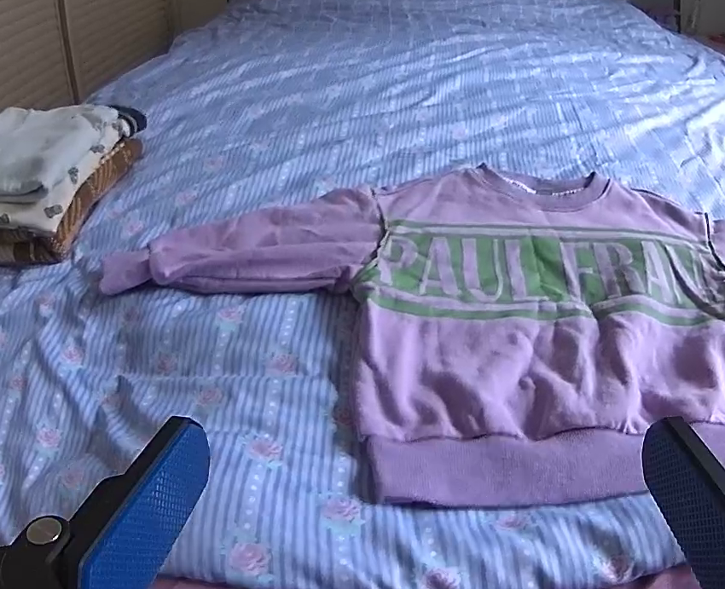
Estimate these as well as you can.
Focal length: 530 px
the depth at the point at x=488, y=563?
A) 26.4 centimetres
B) 17.7 centimetres
C) 11.9 centimetres
D) 8.0 centimetres
A) 26.4 centimetres
Is the point at x=537, y=246 nearer to the camera than the point at x=135, y=554, or the other way round?
A) the point at x=537, y=246
B) the point at x=135, y=554
B) the point at x=135, y=554
Out of the point at x=106, y=216 and the point at x=412, y=321, which one is the farther away?
A) the point at x=106, y=216
B) the point at x=412, y=321
A) the point at x=106, y=216
